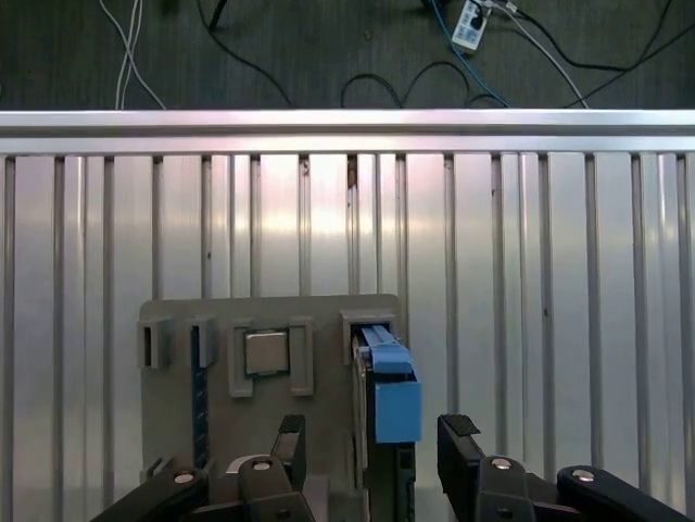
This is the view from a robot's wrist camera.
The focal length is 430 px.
Estimate the real-world distance between the point at (400, 82) and the point at (595, 357). Answer: 103.9 cm
Kindly provide the distance between the point at (617, 146) and the point at (479, 23). Answer: 103.2 cm
How far back from the lens is the point at (595, 357)? Answer: 35.6 cm
